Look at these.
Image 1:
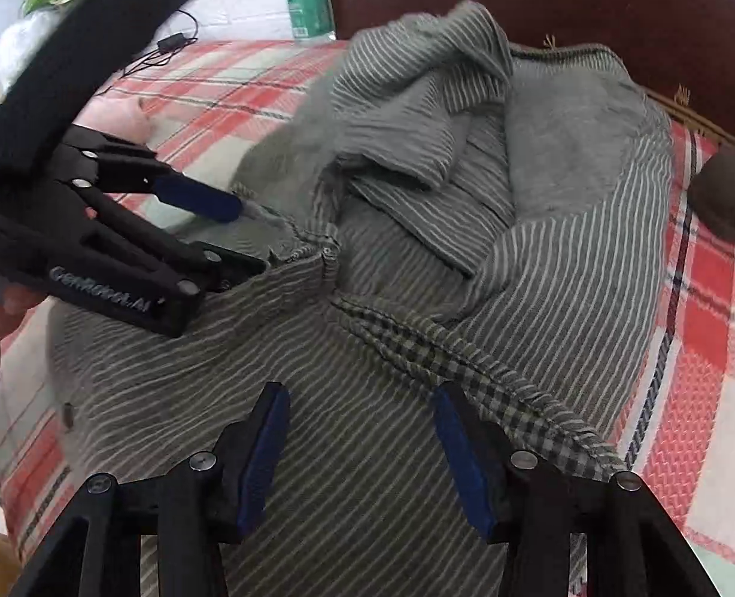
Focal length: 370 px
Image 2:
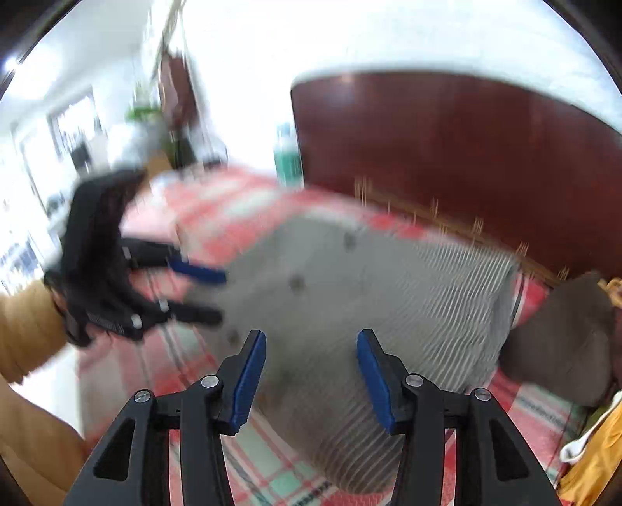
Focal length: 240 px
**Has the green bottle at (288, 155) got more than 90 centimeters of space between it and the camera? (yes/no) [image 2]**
No

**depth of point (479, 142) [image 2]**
Estimated at 21.2 centimeters.

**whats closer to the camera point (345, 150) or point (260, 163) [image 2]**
The closer one is point (345, 150).

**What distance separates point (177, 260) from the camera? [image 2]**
I'd say 19.1 centimeters.

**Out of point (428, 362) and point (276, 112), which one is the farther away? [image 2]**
That would be point (276, 112).

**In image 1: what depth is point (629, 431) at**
Estimated at 11.6 centimeters.

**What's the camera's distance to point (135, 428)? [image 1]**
Point (135, 428) sits about 10.4 centimeters away.

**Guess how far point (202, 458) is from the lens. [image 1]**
I'd say 7.3 centimeters.

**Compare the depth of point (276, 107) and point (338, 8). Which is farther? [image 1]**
Looks like point (338, 8).

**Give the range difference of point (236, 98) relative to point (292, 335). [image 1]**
by 21.0 centimeters

